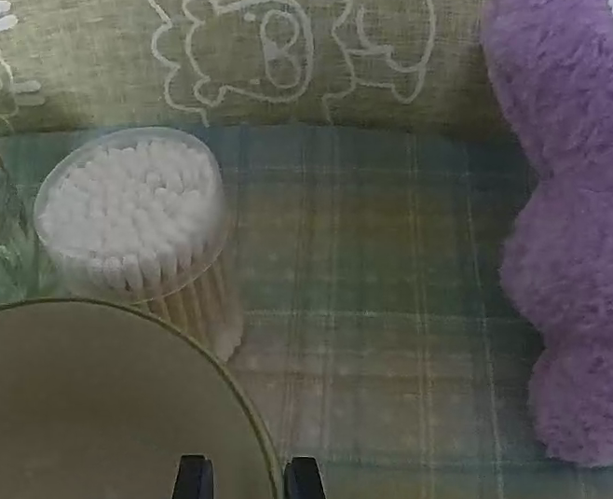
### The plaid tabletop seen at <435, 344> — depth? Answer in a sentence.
The distance between the camera and the plaid tabletop seen at <435, 344> comes out to 20.5 cm.

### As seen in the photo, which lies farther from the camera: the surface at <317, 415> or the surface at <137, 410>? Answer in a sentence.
Depth comparison of the surface at <317, 415> and the surface at <137, 410>: the farther is the surface at <317, 415>.

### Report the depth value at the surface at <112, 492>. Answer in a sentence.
Measured from the camera, the surface at <112, 492> is 14.1 cm away.

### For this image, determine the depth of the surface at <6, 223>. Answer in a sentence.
The camera sees the surface at <6, 223> at a depth of 19.6 cm.

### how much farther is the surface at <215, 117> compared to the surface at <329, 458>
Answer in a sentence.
Relative to the surface at <329, 458>, the surface at <215, 117> is further back by 9.9 cm.

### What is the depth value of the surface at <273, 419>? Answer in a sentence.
From where the picture was taken, the surface at <273, 419> is about 18.7 cm away.

